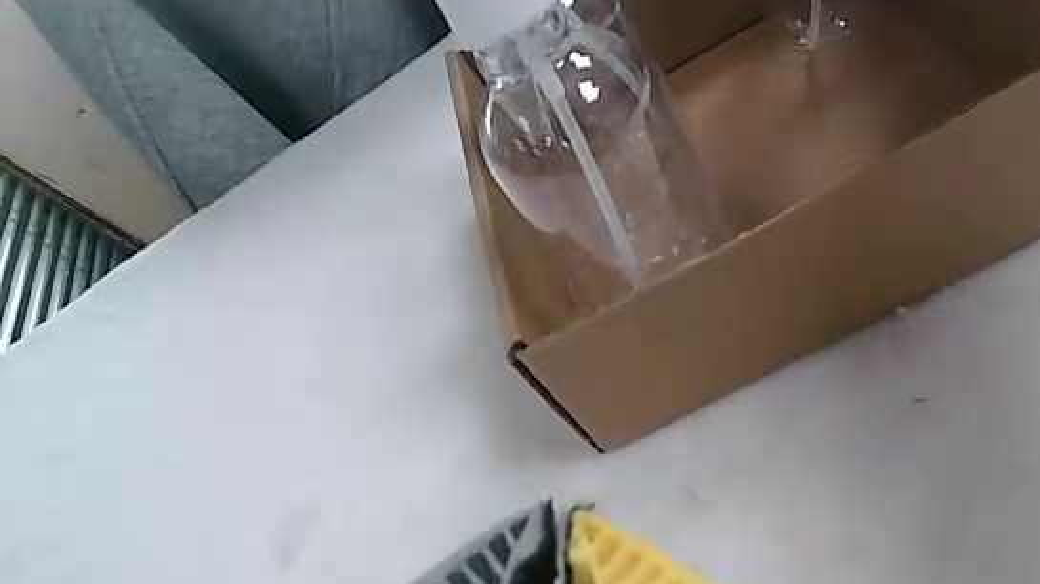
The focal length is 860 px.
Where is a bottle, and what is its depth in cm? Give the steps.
Pixel: (582, 140)
Opposite edges: (481, 122), (642, 52)
Size in pixels = √((642 - 481)² + (122 - 52)²) = 176 px
Physical size ≈ 4.1 cm
Depth = focal length × physical size / size in pixels = 860 × 4.1 / 176 = 20.0 cm
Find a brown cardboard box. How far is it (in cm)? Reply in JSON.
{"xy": [951, 130], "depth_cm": 20.0}
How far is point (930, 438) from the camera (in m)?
0.206
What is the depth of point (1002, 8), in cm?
23.9
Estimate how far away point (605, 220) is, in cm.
21.4
